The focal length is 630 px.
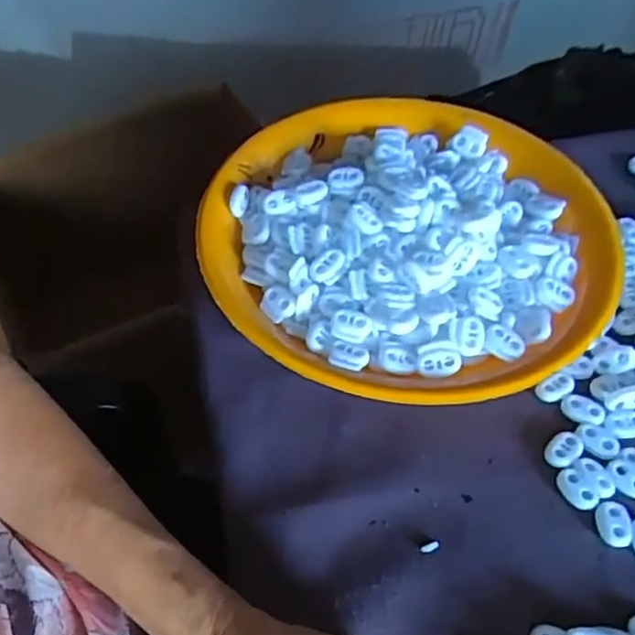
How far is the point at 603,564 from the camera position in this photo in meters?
0.325

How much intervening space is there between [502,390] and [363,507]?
9.2cm

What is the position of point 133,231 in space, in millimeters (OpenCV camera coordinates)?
(-360, -167, 1212)

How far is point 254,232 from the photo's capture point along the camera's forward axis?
40.2 centimetres

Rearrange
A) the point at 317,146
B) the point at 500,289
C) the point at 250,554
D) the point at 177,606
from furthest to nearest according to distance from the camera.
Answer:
1. the point at 317,146
2. the point at 500,289
3. the point at 250,554
4. the point at 177,606

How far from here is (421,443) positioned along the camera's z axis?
1.164 feet

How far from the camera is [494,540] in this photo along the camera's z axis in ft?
1.071

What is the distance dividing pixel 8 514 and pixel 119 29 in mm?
2424

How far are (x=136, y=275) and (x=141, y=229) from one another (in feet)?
0.385

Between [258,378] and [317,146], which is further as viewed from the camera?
[317,146]

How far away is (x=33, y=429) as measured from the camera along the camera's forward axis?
10.98 inches

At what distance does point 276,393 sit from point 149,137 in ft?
2.730

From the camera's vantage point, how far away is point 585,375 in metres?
0.392

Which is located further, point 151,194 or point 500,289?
point 151,194

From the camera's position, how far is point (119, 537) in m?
0.250

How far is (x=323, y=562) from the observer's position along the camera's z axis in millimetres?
309

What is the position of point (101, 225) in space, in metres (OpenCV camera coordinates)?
(-0.421, -0.178, 1.203)

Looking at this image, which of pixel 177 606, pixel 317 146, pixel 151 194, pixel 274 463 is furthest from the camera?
pixel 151 194

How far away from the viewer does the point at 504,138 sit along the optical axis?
46.8 cm

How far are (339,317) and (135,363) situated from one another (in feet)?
1.074

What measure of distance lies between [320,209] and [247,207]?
1.88 inches

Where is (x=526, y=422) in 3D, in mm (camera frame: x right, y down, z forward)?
(113, 59, 369)

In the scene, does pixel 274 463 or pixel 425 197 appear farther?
pixel 425 197
